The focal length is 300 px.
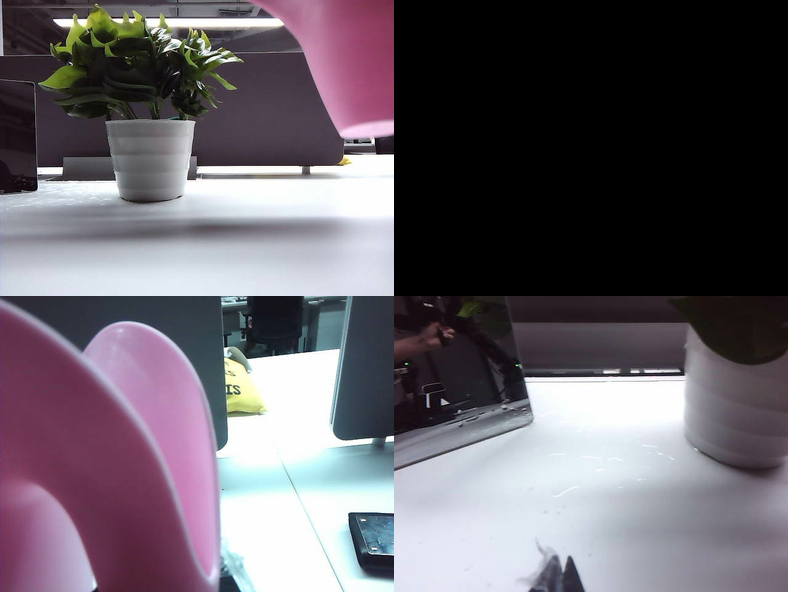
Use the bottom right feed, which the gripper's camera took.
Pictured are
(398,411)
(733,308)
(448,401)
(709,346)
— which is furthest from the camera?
(448,401)

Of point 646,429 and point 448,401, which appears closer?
point 448,401

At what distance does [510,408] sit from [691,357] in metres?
0.20

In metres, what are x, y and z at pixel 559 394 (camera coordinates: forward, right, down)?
(0.438, -0.044, -0.071)

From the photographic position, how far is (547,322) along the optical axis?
21.19 inches

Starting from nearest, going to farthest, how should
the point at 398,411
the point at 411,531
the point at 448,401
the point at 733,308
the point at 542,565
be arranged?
the point at 733,308 < the point at 542,565 < the point at 411,531 < the point at 398,411 < the point at 448,401

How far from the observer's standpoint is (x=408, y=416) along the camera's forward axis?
0.972 feet

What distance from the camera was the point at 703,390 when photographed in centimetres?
28.7

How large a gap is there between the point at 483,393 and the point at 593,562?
0.690 feet

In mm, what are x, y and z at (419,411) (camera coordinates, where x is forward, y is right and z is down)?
(300, -168, -32)

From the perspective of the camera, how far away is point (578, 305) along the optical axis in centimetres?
53.6

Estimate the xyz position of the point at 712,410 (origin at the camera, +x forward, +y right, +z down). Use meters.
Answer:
(0.288, 0.114, -0.032)

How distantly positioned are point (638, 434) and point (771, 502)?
0.493 feet

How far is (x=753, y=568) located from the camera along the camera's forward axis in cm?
22.7

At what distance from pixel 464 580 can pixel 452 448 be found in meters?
0.16

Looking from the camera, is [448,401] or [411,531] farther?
[448,401]

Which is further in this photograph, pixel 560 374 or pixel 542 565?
pixel 560 374

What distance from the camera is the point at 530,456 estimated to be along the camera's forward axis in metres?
0.33

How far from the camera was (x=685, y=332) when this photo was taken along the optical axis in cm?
54.2

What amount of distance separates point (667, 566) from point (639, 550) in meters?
0.02

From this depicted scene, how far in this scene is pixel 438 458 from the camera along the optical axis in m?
0.33

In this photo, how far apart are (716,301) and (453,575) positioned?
0.801 ft

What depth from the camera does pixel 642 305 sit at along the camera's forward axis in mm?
538
